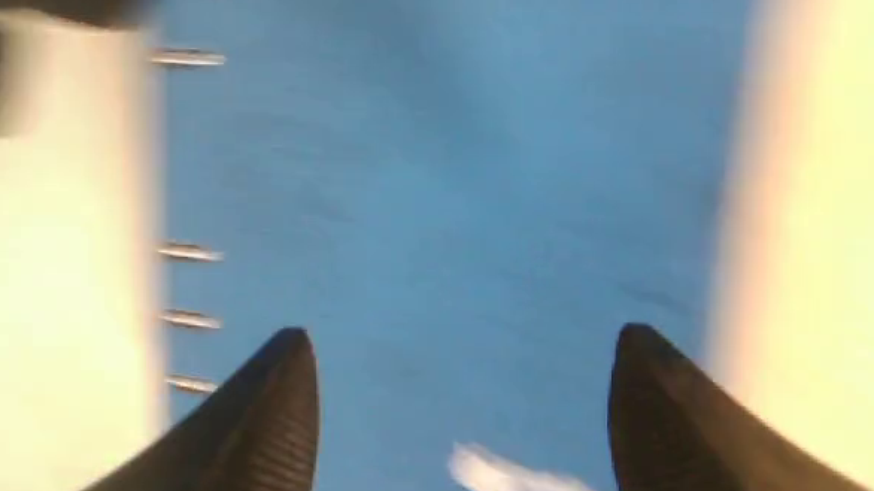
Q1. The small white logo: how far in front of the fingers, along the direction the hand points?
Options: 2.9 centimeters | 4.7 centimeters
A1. 4.7 centimeters

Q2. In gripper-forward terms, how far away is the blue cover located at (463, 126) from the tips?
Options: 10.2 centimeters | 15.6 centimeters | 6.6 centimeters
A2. 6.6 centimeters

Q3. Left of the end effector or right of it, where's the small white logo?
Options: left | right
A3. right

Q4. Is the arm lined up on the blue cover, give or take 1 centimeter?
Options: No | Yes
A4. No

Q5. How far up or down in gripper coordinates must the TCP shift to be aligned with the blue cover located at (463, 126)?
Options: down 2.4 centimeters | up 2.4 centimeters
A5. up 2.4 centimeters

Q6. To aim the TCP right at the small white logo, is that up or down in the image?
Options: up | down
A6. down

